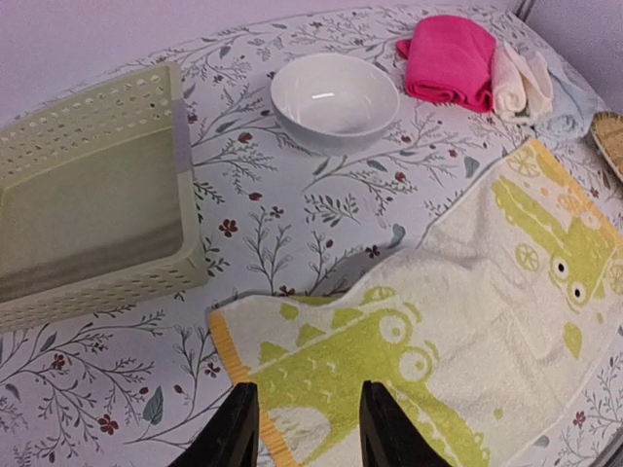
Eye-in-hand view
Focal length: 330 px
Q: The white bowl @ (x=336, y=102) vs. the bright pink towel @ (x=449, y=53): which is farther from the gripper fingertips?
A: The bright pink towel
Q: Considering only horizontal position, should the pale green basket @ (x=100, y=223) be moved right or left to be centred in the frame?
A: Right
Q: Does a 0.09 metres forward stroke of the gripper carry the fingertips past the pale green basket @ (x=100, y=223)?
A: No
